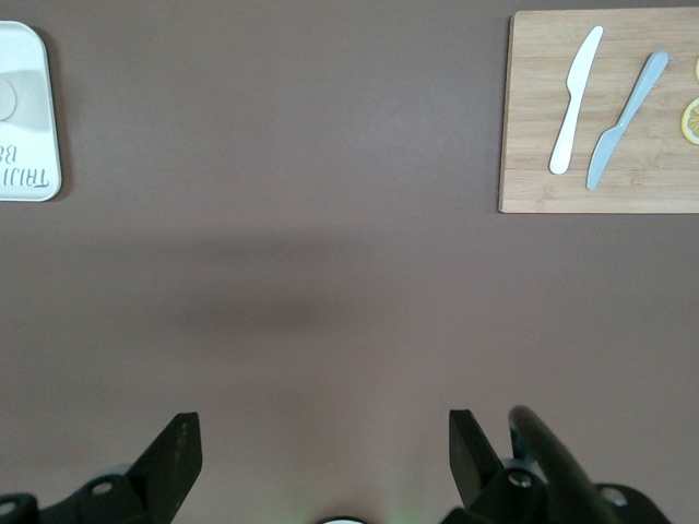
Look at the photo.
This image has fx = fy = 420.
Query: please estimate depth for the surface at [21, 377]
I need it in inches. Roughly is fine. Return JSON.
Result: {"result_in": 25}
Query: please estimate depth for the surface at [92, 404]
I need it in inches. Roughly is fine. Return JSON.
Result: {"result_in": 25}
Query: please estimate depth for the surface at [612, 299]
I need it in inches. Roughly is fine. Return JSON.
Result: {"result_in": 22}
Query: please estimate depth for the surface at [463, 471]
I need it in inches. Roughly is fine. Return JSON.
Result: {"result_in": 5}
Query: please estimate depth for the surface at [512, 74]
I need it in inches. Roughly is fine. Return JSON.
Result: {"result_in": 20}
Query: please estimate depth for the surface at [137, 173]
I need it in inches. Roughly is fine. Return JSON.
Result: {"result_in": 22}
